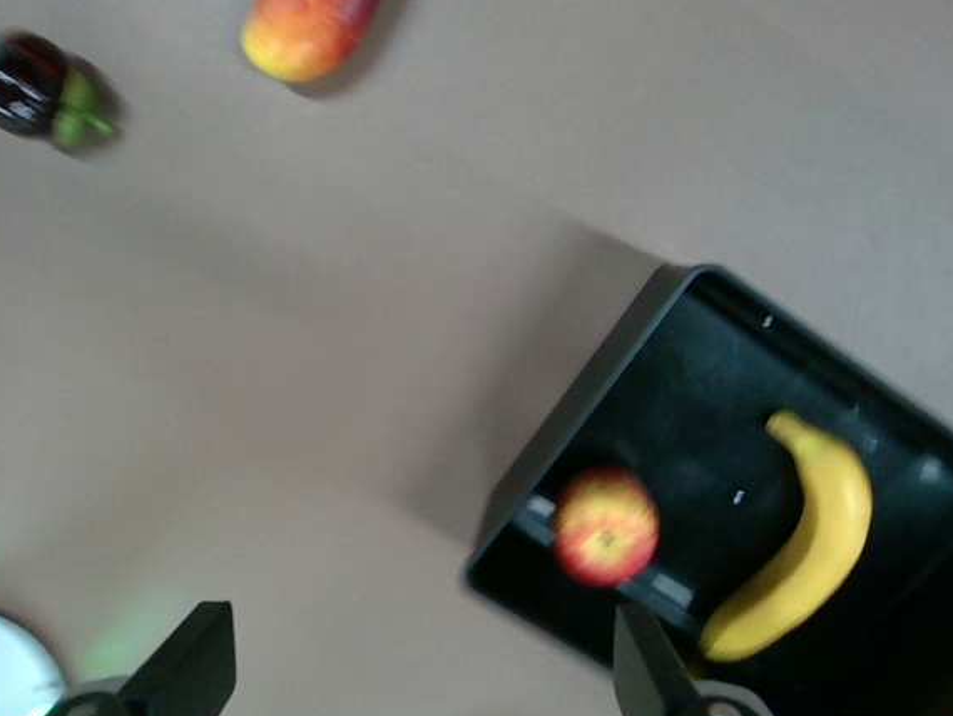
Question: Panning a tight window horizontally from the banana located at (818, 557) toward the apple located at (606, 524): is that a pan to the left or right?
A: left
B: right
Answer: A

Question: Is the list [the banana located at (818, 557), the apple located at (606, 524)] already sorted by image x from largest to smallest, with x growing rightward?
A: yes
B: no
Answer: A

